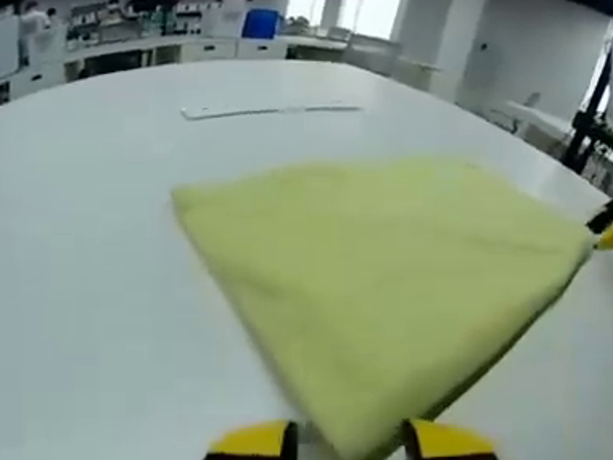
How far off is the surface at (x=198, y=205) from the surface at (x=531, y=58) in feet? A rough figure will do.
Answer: 18 feet
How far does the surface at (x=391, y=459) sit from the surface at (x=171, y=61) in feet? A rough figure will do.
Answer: 9 feet
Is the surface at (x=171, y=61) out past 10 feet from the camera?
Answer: no
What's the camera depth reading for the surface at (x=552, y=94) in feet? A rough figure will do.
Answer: 12 feet
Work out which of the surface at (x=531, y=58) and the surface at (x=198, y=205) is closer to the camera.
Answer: the surface at (x=198, y=205)
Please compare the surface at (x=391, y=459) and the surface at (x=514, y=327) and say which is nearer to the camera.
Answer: the surface at (x=391, y=459)
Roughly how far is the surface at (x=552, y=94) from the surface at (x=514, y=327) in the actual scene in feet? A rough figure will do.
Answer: 17 feet
